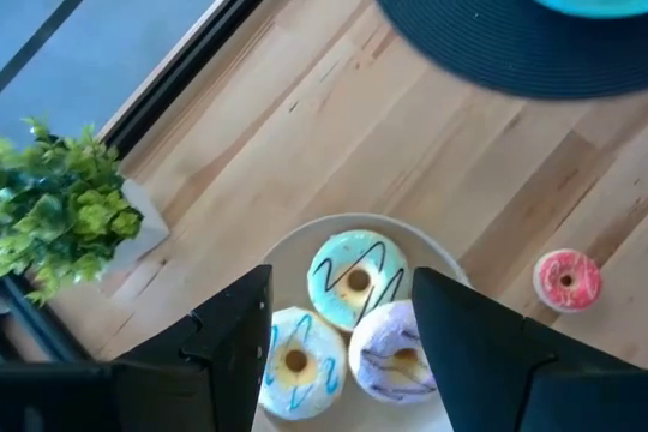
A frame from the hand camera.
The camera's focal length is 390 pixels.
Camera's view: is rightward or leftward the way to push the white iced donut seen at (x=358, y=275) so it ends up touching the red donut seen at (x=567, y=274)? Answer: rightward
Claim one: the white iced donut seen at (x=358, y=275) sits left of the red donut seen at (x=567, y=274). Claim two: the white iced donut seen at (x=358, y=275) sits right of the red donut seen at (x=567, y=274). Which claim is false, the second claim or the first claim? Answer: the second claim
